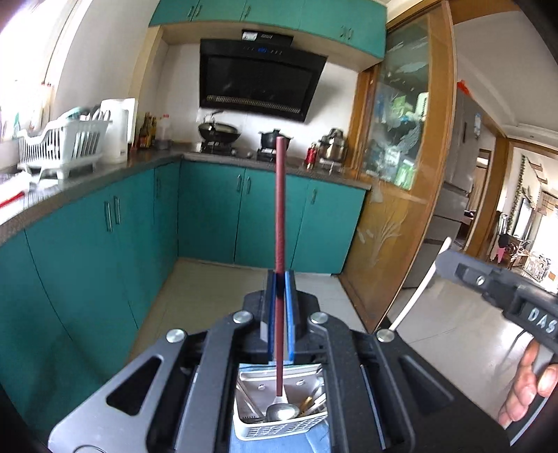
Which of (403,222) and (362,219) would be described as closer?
(403,222)

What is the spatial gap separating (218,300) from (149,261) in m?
0.466

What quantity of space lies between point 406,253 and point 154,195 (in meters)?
1.282

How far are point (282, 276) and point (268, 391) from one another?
248 mm

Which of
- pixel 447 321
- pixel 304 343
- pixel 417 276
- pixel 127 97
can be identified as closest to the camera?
pixel 304 343

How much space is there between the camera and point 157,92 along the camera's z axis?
1.362 metres

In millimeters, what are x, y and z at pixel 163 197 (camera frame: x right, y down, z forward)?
(-619, -126, 1025)

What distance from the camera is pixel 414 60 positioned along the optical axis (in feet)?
2.785

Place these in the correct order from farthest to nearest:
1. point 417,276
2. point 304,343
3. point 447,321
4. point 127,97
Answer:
point 417,276
point 447,321
point 127,97
point 304,343

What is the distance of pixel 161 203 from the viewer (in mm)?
1005

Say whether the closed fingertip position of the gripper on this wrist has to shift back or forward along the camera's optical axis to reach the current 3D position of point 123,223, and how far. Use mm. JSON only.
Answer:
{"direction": "forward", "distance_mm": 514}

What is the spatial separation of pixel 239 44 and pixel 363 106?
1111 millimetres

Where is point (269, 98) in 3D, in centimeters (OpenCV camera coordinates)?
(-7.3, -95.0, 146.0)

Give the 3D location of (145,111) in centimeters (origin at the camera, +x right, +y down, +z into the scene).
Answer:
(-98.0, -80.6, 119.8)

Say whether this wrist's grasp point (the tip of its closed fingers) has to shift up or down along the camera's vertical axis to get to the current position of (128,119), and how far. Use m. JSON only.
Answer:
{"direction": "up", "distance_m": 0.423}

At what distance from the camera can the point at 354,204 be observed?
142.0 cm

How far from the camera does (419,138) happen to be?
3.028 feet

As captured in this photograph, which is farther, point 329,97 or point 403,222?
point 329,97

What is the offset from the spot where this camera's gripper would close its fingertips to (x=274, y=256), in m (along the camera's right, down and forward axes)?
(-0.032, 0.215, 1.378)

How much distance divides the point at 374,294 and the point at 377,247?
0.292 m

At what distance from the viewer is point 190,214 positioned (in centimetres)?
132.4

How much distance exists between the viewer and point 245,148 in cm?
166.5

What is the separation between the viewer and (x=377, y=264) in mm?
1193

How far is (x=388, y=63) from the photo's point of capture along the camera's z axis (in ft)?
3.740

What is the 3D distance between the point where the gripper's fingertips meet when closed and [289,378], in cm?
21.5

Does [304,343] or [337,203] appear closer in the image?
[304,343]

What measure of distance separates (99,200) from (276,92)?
4.621ft
